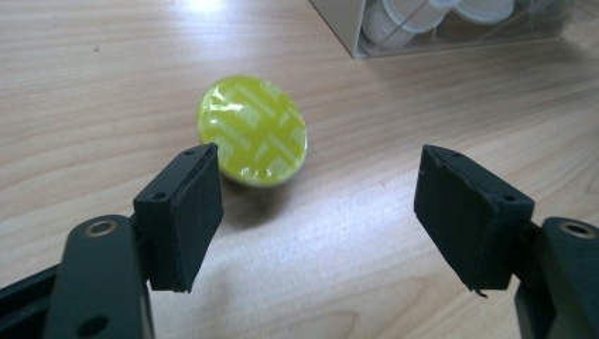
How far off is pixel x=301, y=298 from pixel x=249, y=302, in centimetres? Return JSON. -> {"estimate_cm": 2.2}
Need depth of the green capsule from the camera. [centimetres] Return JSON. -> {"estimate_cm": 13.4}
How far off is pixel x=256, y=184 from whoever took this picture, in centimetres? Return JSON. -> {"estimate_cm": 12.9}
